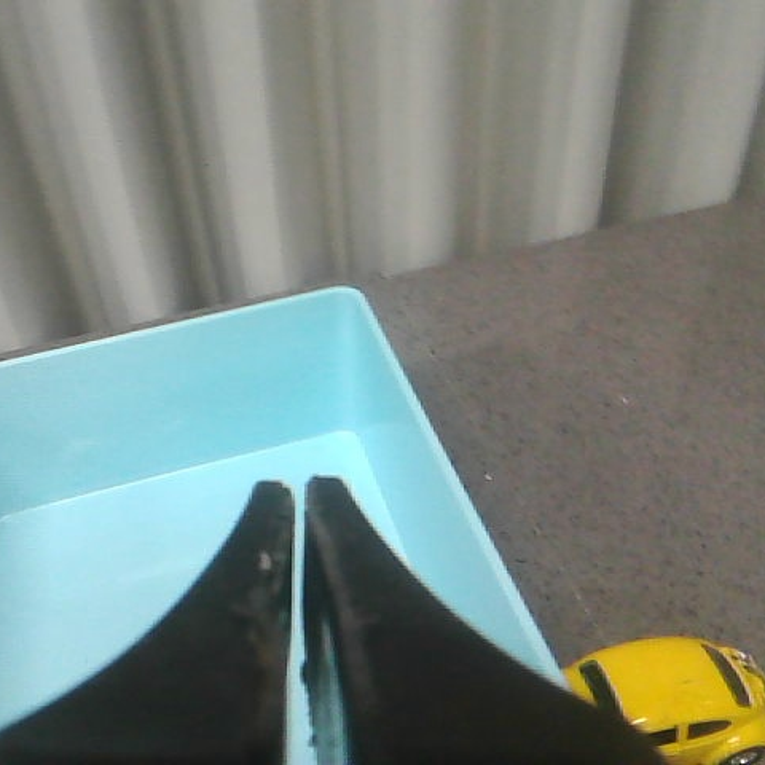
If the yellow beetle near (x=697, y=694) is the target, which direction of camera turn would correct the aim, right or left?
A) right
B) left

A) right

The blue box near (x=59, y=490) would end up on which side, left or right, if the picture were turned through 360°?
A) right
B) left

B) left

